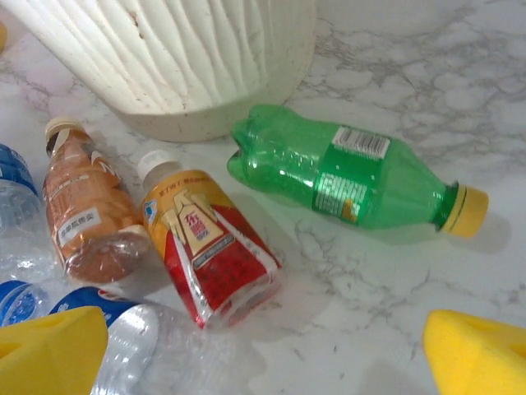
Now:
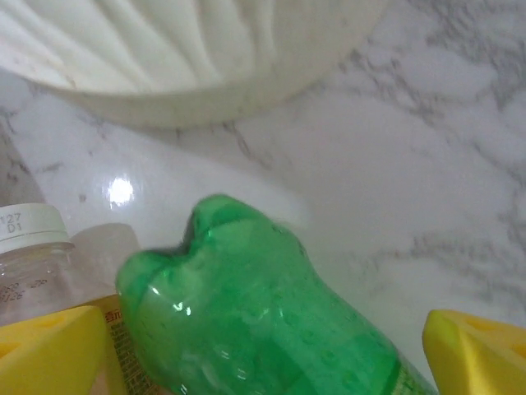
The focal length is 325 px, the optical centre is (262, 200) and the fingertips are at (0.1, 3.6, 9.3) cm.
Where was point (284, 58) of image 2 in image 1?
[271, 80]
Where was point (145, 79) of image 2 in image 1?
[217, 95]
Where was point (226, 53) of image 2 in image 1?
[249, 78]
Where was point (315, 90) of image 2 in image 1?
[289, 101]
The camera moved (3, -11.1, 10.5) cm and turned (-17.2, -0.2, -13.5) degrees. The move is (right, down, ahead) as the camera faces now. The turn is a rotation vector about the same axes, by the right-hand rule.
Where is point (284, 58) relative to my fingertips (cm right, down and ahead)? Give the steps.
Same point in image 1: (271, 80)
Lens distortion: small
Corrected for the turn = (271, 80) rotated by (17.2, 0.2, 13.5) degrees = (319, -41)
Parallax in y = -41 - 58 = -99 px
Pixels from centre = -41 - 200 = -241 px
Depth = (focal length * move down - pixels from centre * move ahead) / parallax = (325 * (-11.1) - (-241) * 10.5) / (-99) = (-3607.5 - (-2530.5)) / (-99) = -1077 / (-99) = 10.9 cm
Right of the camera = (x - centre x) * depth / focal length = (284 - 262) * 10.9 / 325 = 0.7 cm
Down from the camera = (y - centre y) * depth / focal length = (58 - 200) * 10.9 / 325 = -4.8 cm
Offset = (right, down, depth) - fingertips = (0.7, -4.8, 10.9) - (0.1, 3.6, 9.3) = (0.6, -8.4, 1.6) cm
If I closed now, would that point be between the fingertips? no
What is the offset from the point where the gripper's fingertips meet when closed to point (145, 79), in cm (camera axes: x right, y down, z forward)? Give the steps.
Same point in image 1: (217, 95)
Lens distortion: small
Corrected for the turn = (217, 95) rotated by (17.2, 0.2, 13.5) degrees = (254, -37)
Parallax in y = -37 - 79 = -116 px
Pixels from centre = -37 - 200 = -237 px
Depth = (focal length * move down - pixels from centre * move ahead) / parallax = (325 * (-11.1) - (-237) * 10.5) / (-116) = (-3607.5 - (-2488.5)) / (-116) = -1119 / (-116) = 9.6 cm
Right of the camera = (x - centre x) * depth / focal length = (145 - 262) * 9.6 / 325 = -3.5 cm
Down from the camera = (y - centre y) * depth / focal length = (79 - 200) * 9.6 / 325 = -3.6 cm
Offset = (right, down, depth) - fingertips = (-3.5, -3.6, 9.6) - (0.1, 3.6, 9.3) = (-3.6, -7.2, 0.3) cm
If I closed now, would that point be between the fingertips? no
